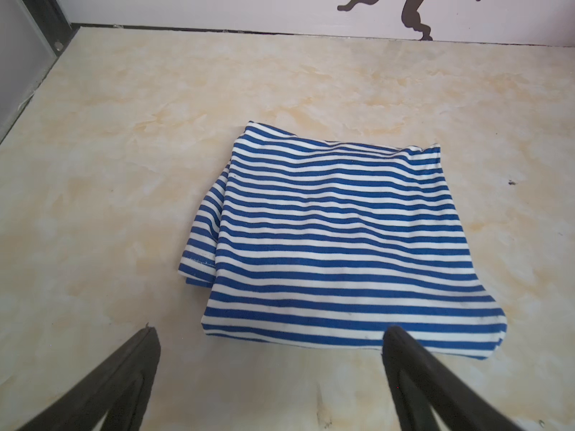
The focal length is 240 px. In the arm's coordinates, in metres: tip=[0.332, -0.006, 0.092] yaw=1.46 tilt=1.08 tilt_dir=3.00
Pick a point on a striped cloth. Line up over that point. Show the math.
Striped cloth: pixel (327, 250)
Going straight down, the gripper lands at: (259, 362)
Error right in the image: about 0.052 m
Error up in the image: about 0.070 m
Image right, in the arm's axes = (cos(yaw), sin(yaw)) = (cos(1.46), sin(1.46)) = (0.111, 0.994)
Image up, in the arm's axes = (-sin(yaw), cos(yaw)) = (-0.994, 0.111)
Move = error right * image right + error up * image up = 0.052 * (0.111, 0.994) + 0.070 * (-0.994, 0.111) = (-0.064, 0.059) m
New position = tip + move = (0.332, -0.006) + (-0.064, 0.059) = (0.268, 0.053) m
Length of the move = sqrt((-0.064)^2 + 0.059^2) = 0.087 m
Already lined up (within 0.02 m)? 0.087 >= 0.02, so no
